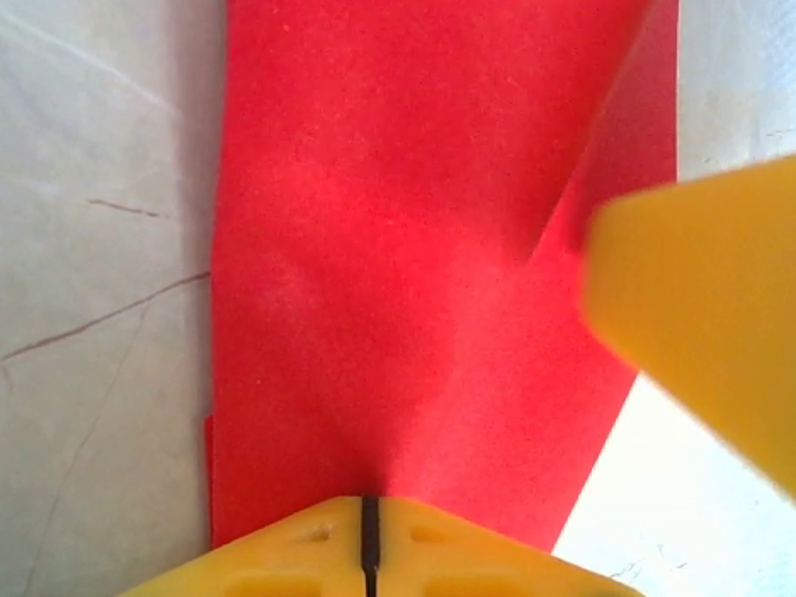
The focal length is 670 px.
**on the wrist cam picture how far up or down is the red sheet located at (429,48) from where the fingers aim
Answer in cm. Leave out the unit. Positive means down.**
-6

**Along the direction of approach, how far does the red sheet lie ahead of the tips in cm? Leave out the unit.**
2

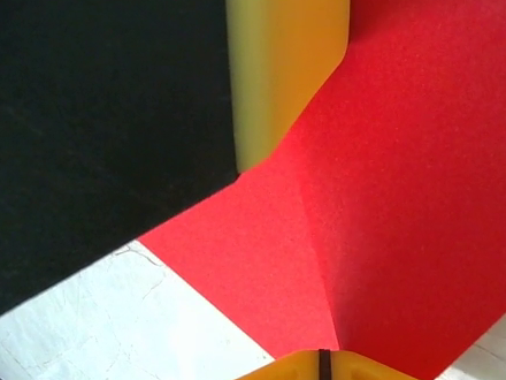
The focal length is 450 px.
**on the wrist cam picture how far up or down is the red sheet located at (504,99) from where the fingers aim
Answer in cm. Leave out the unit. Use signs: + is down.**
-6

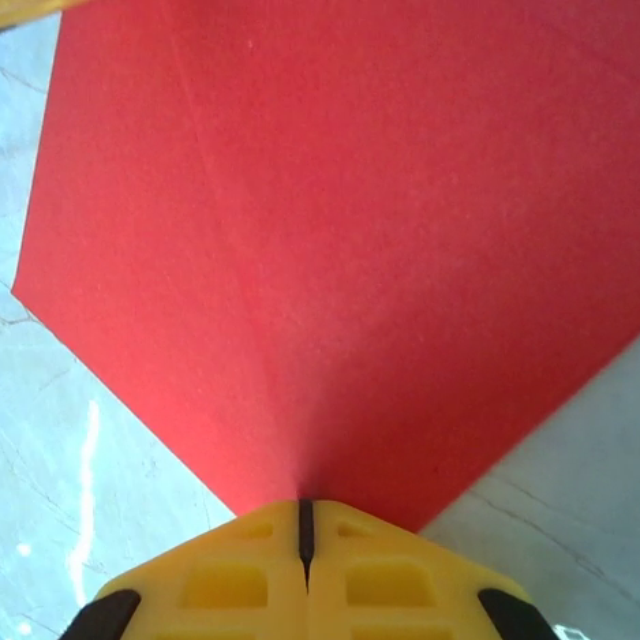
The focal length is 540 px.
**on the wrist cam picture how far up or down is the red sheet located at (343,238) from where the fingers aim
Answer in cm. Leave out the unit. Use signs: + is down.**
-5

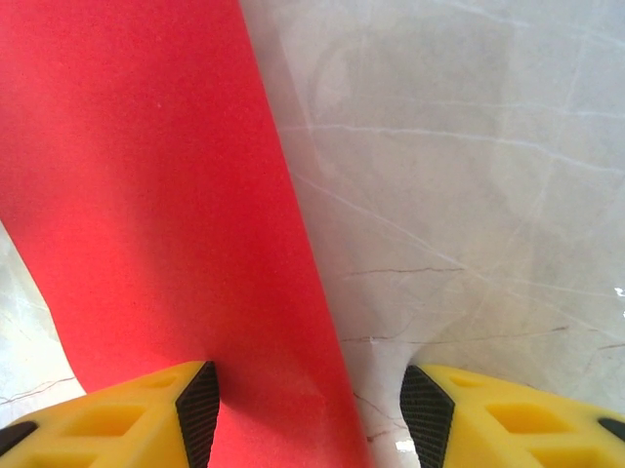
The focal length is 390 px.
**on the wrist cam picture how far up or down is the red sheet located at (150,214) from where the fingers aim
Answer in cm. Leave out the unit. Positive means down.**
-4

